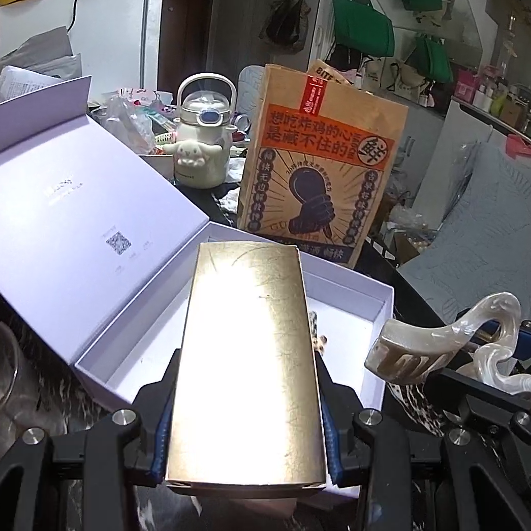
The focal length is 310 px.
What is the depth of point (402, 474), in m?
0.054
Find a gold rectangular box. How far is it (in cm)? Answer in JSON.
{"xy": [246, 417], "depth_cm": 8.2}
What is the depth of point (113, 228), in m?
0.271
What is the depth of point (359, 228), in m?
0.343
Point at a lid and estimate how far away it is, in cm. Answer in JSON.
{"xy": [204, 108], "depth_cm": 42.6}
